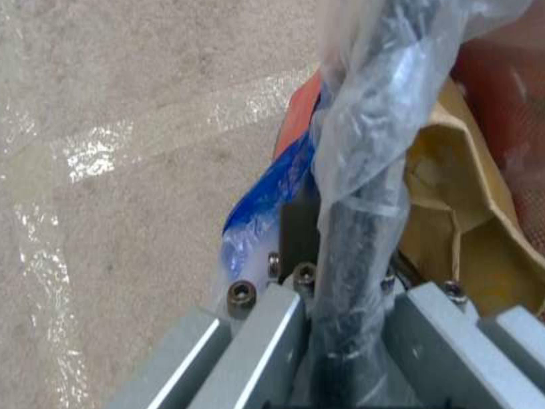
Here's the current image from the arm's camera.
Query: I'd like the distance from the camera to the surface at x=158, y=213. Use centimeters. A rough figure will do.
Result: I'd estimate 40cm.
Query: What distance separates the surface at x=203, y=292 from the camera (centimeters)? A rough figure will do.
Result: It's roughly 41cm from the lens.
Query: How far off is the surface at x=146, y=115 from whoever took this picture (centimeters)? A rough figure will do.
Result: I'd say 40cm.
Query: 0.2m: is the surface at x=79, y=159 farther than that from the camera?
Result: yep
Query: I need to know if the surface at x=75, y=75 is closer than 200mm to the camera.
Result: nope
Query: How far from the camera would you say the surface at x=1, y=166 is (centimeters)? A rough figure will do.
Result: Estimated at 38cm.
